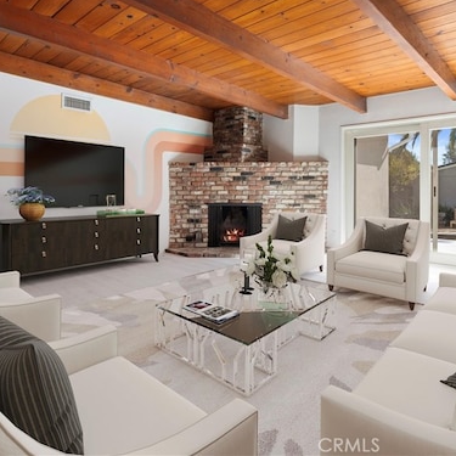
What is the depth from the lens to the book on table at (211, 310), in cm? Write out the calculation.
Opposite edges: (185, 304), (234, 317)
Real size across the line of sight ≈ 32.6 cm
Apparent size = √((234 − 185)² + (317 − 304)²) = 51 px
Focal length ≈ 370 px
Distance from the camera = focal length × real size ÷ apparent size = 370 × 32.6 ÷ 51 = 236.5 cm
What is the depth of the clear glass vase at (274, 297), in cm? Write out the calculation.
Opposite edges: (258, 304), (289, 304)
Real size across the line of sight ≈ 22.0 cm
Apparent size = 289 − 258 = 31 px
Distance from the camera = focal length × real size ÷ apparent size = 370 × 22.0 ÷ 31 = 262.6 cm
